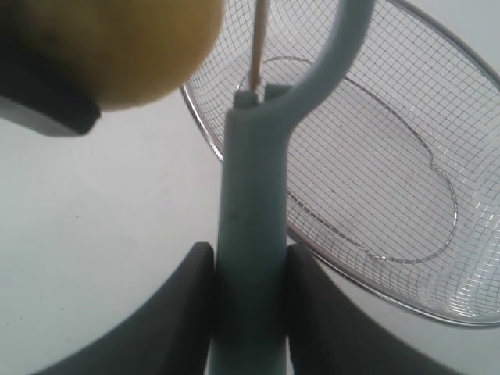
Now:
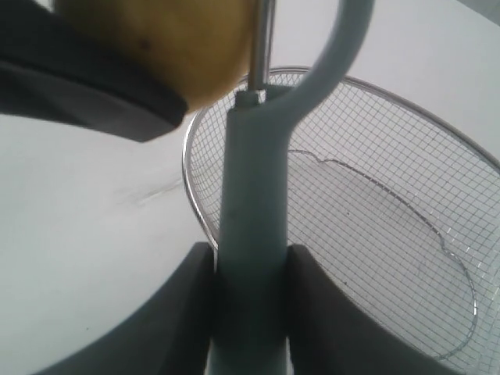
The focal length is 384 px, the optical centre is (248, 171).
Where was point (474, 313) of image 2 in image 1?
[454, 224]
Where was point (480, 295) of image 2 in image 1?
[462, 208]
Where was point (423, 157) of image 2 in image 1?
[424, 71]
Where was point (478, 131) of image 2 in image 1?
[479, 52]
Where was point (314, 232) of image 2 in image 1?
[308, 143]
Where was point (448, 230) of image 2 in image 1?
[439, 147]
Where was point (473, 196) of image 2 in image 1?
[469, 113]
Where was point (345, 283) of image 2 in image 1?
[334, 190]
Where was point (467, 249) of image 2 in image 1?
[454, 165]
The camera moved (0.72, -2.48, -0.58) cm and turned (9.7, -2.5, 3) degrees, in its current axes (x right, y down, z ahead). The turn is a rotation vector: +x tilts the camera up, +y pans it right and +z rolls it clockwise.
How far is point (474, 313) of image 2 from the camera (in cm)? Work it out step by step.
Same point in image 1: (454, 224)
Lens distortion: small
With the camera's turn undone = (454, 224) rotated by (-9.7, 2.5, -3) degrees = (489, 283)
Disparity in y = 283 - 313 = -30 px
Pixels from centre = 283 - 171 = 112 px
Depth = (focal length * move down - pixels from centre * move ahead) / disparity = (384 * (-2.48) - 112 * (-0.58)) / (-30) = (-952.32 - (-64.96)) / (-30) = -887.36 / (-30) = 29.6 cm
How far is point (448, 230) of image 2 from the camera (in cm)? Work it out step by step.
Same point in image 1: (439, 147)
Lens distortion: small
With the camera's turn undone = (439, 147) rotated by (-9.7, 2.5, -3) degrees = (461, 202)
Disparity in y = 202 - 230 = -28 px
Pixels from centre = 202 - 171 = 31 px
Depth = (focal length * move down - pixels from centre * move ahead) / disparity = (384 * (-2.48) - 31 * (-0.58)) / (-28) = (-952.32 - (-17.98)) / (-28) = -934.34 / (-28) = 33.4 cm
